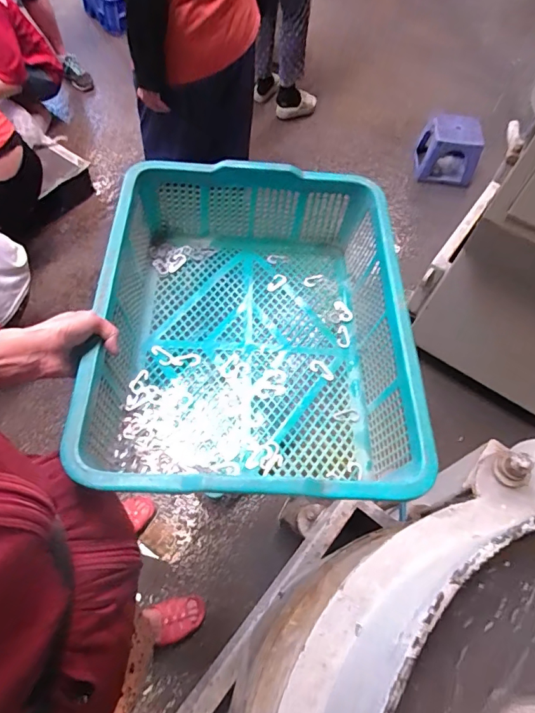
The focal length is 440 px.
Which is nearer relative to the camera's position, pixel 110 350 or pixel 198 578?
pixel 110 350

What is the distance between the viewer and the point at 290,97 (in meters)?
2.310

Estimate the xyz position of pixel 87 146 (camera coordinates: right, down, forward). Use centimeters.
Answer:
(-88.7, -103.1, 216.7)

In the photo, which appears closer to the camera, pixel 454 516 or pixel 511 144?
pixel 454 516

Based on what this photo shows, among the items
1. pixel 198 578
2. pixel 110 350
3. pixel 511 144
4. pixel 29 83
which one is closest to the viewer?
pixel 110 350

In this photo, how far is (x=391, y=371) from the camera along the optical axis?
0.578m

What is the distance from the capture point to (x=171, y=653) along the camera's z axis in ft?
3.715

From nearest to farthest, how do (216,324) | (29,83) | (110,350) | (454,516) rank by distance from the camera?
(454,516) < (110,350) < (216,324) < (29,83)

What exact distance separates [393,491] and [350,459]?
0.140m

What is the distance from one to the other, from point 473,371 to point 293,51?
5.571 ft

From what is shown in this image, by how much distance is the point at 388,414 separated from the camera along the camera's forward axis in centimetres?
53.8

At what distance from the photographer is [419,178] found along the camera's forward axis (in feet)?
7.714

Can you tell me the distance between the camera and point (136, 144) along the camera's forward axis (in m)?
2.199

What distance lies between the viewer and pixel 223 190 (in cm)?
68.1

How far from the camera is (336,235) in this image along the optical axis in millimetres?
742

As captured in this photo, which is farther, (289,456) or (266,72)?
(266,72)

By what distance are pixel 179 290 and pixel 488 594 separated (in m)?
0.544

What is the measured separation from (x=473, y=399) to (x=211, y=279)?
4.135 feet

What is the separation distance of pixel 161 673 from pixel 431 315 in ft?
4.516

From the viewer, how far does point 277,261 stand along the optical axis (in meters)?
0.727

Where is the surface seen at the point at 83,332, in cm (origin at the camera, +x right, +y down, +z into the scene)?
(-19.7, -2.6, 46.3)

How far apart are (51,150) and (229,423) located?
1886 millimetres

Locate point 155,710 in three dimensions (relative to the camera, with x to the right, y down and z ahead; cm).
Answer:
(-28.7, 90.9, 108.6)
